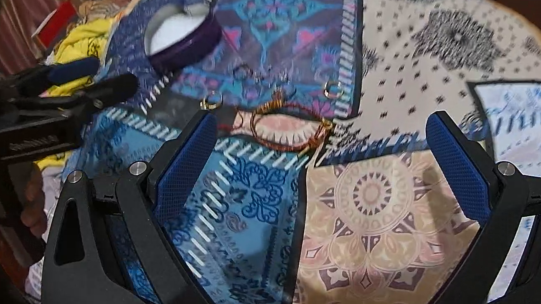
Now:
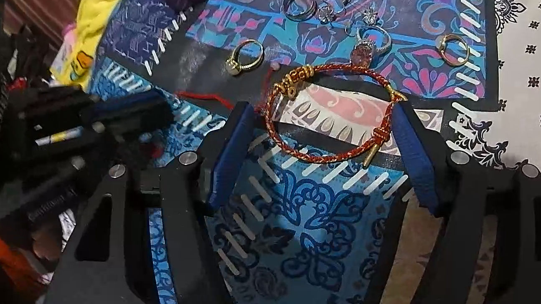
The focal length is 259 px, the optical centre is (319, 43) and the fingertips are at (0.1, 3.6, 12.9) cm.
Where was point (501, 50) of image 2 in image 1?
[363, 86]
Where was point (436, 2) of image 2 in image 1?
[324, 64]
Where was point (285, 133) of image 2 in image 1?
[238, 138]
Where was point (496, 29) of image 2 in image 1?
[362, 74]
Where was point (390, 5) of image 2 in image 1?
[296, 68]
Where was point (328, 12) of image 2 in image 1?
[259, 75]
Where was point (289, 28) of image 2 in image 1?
[236, 85]
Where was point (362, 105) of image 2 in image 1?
[279, 120]
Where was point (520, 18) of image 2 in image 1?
[379, 65]
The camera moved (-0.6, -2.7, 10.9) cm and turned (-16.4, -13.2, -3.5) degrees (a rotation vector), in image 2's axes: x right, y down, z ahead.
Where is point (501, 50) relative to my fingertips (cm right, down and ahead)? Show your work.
Match in image 1: (363, 86)
Lens distortion: too large to triangulate
Depth by eye ≈ 11.8 cm
Right of the camera ≈ 10.2 cm
Down from the camera ≈ 0.4 cm
From the fingertips = (right, down, depth) - fingertips = (10.2, 0.4, 11.8) - (0.1, 3.6, 12.9) = (10.1, -3.2, -1.1) cm
Is that point where the fingertips would close? no
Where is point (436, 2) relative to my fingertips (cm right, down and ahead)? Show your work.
Match in image 1: (324, 64)
Lens distortion: too large to triangulate
Depth by eye ≈ 14.7 cm
Right of the camera ≈ 7.3 cm
Down from the camera ≈ -2.5 cm
From the fingertips = (right, down, depth) - fingertips = (7.3, -2.5, 14.7) - (0.1, 3.6, 12.9) = (7.2, -6.1, 1.8) cm
Is that point where the fingertips would close? no
